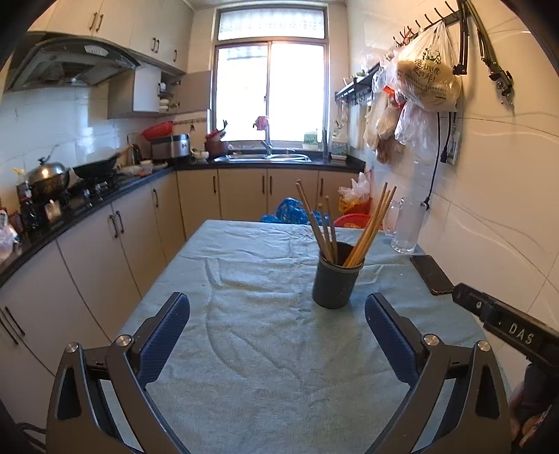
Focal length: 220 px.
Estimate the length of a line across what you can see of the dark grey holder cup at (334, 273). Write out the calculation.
Real size ~ 12.5 cm
Opposite edges: (321, 306), (348, 244)
Size in the image = sqrt((348 - 321)**2 + (306 - 244)**2) = 68 px
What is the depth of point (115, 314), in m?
0.847
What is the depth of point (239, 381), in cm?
23.6
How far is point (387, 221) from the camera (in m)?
1.081
